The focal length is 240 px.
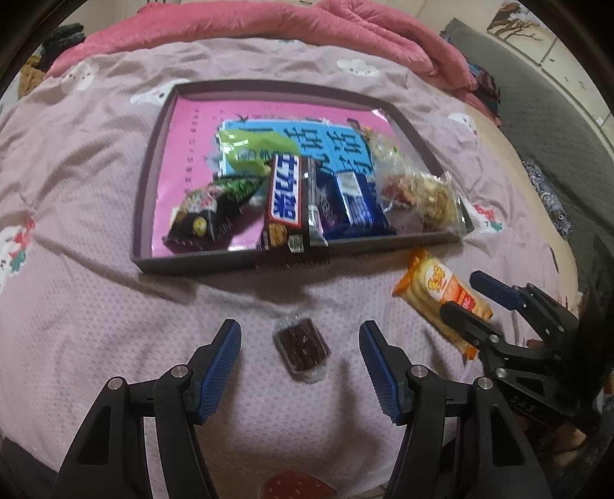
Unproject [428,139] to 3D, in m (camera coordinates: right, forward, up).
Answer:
(0.190, 0.285, 0.186)

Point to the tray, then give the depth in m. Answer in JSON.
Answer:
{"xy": [146, 215], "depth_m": 0.138}

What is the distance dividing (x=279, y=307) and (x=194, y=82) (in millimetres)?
267

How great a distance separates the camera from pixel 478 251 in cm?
22.7

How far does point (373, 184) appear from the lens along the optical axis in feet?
0.622

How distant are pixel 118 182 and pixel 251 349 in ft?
0.583

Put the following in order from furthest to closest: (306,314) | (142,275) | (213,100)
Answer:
(213,100) → (306,314) → (142,275)

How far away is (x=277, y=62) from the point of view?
0.283 metres

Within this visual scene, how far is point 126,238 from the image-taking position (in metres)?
0.138

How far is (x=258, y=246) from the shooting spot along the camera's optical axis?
5.09 inches

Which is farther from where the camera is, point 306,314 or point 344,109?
point 344,109

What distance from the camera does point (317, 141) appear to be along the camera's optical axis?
0.231 meters

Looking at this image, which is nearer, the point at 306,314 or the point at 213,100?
the point at 306,314

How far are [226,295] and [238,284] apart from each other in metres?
0.012

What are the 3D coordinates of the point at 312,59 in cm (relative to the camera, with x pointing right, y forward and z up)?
(1.8, 30.3, 35.9)

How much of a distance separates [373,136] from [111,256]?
28.2 cm

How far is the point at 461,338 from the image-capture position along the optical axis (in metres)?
0.163

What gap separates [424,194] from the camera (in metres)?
0.181
